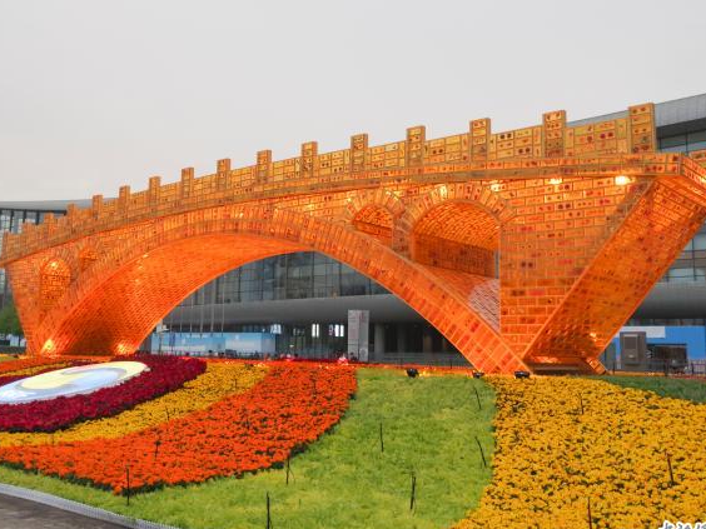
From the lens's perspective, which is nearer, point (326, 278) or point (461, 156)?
point (461, 156)

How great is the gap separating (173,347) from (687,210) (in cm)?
5418

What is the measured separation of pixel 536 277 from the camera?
18.1 meters

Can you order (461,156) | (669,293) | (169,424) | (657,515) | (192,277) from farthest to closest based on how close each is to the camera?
1. (669,293)
2. (192,277)
3. (461,156)
4. (169,424)
5. (657,515)

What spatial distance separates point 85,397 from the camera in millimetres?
18852

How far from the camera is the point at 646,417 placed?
12705mm

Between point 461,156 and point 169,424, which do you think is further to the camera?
point 461,156

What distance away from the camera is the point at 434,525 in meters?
8.98

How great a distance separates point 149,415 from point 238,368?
4.53m

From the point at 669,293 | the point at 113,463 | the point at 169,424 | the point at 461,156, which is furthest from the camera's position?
the point at 669,293

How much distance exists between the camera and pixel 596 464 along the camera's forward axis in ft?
35.6

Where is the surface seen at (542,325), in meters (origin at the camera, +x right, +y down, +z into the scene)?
(4.81, 1.57, 17.96)

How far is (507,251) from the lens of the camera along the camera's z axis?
1846cm

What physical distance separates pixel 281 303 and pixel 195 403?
40.3 metres

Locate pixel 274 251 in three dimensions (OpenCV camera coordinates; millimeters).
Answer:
(-3211, -509, 27360)

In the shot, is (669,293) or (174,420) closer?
(174,420)

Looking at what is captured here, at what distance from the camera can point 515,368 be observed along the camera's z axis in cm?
1812

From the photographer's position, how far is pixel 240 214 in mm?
24632

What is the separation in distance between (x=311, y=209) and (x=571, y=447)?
509 inches

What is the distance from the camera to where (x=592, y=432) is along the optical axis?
12.3 metres

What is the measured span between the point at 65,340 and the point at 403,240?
2003cm

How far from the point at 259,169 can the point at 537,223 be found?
1053 centimetres

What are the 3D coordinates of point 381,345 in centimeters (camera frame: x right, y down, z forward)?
(223, 675, 5678)
